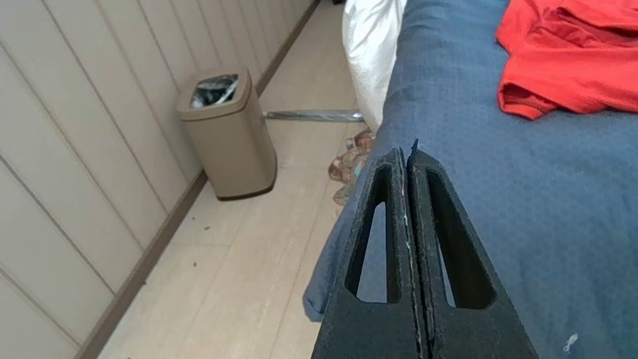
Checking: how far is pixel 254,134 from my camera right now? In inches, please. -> Somewhere near 44.1 in.
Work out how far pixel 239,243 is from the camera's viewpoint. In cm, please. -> It's 109.8 cm away.
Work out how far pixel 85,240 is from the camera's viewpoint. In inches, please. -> It's 37.0 in away.
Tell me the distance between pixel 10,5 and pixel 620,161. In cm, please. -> Straight line: 89.6 cm.
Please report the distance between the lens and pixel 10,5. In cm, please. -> About 78.1 cm.
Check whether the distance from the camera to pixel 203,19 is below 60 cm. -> no
